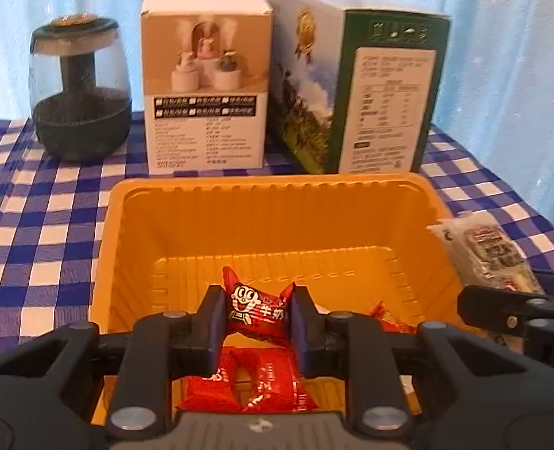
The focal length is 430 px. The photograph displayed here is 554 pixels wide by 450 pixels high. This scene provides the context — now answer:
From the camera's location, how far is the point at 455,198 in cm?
47.5

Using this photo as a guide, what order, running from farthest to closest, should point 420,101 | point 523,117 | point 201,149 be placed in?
point 523,117 → point 201,149 → point 420,101

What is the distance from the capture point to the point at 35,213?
390mm

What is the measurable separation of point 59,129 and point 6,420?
0.448m

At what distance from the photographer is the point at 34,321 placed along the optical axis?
29.0 cm

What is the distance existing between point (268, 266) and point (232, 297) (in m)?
0.224

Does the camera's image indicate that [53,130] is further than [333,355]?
Yes

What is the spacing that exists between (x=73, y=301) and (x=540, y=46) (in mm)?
860

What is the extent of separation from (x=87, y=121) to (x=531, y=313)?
1.486 feet

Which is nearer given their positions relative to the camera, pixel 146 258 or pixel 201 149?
pixel 146 258

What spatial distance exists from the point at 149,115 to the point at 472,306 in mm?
369

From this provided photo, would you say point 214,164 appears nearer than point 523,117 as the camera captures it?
Yes

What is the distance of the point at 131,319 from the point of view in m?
0.269

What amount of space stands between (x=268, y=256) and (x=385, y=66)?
20.5cm

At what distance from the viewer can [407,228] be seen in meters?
0.375

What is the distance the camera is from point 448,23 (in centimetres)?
36.8

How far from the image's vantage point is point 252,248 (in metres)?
0.370

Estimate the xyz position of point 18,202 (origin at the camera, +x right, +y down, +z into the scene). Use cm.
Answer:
(-27.6, -1.9, 39.8)

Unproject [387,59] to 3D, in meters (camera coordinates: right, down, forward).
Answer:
(0.104, -0.152, 0.369)

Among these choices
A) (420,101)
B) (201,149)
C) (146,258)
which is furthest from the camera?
(201,149)

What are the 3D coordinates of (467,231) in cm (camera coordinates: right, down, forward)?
(9.5, 0.4, 20.0)

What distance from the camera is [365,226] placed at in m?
0.381

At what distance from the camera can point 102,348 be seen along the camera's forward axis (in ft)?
0.294
